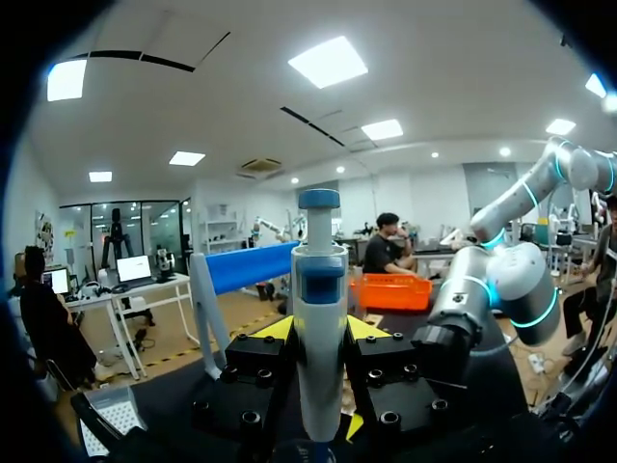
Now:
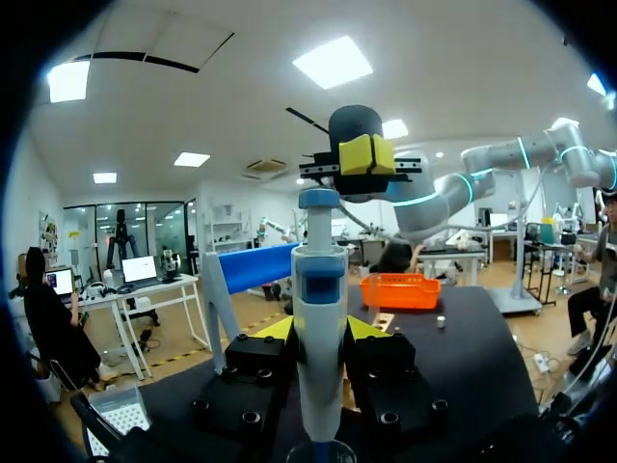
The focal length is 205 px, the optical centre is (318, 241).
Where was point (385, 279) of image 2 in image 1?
[376, 279]
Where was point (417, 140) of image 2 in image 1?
[413, 140]
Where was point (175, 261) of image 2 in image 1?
[169, 261]
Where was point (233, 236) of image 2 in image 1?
[228, 236]
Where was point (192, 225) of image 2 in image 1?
[187, 224]
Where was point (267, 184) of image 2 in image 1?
[262, 184]
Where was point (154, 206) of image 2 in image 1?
[149, 205]
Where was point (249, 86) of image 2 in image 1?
[244, 85]
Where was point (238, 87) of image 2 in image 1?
[233, 86]
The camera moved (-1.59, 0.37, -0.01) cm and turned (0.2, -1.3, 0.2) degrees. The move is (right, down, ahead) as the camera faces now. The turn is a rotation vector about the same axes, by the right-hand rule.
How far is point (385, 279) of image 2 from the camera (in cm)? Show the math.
Match in image 1: (376, 279)
Lens distortion: small
Without the rotation = (376, 279) rotated by (-0.2, 1.3, -0.2) degrees = (381, 280)
Parallax in x = 381 − 385 = -4 px, too small to triangulate
Estimated depth ≈ 80.7 cm
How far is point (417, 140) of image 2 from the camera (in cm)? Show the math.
Match in image 1: (413, 140)
Lens distortion: too large to triangulate
Estimated depth ≈ 326.0 cm
